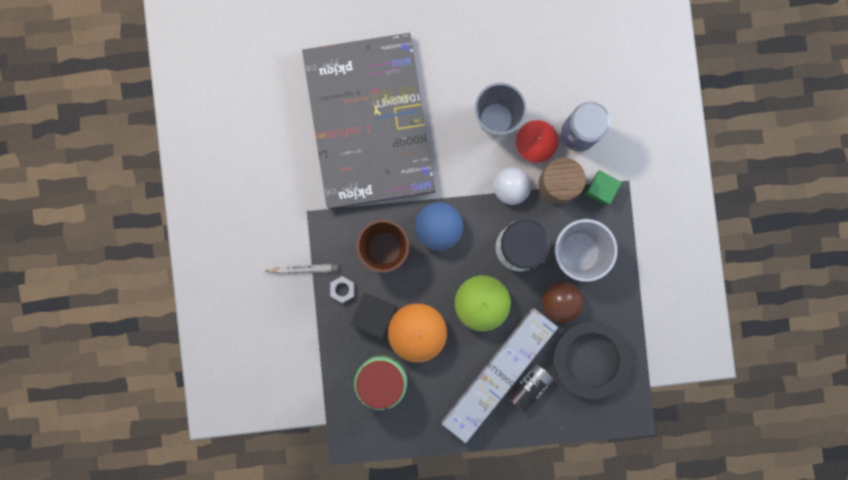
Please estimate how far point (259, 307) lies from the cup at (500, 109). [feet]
Approximately 1.4 feet.

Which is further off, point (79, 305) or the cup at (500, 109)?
Point (79, 305).

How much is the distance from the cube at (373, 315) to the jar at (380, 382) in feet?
Approximately 0.3 feet.

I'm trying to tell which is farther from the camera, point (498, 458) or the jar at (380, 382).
Point (498, 458).

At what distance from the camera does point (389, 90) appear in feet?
Approximately 6.2 feet.

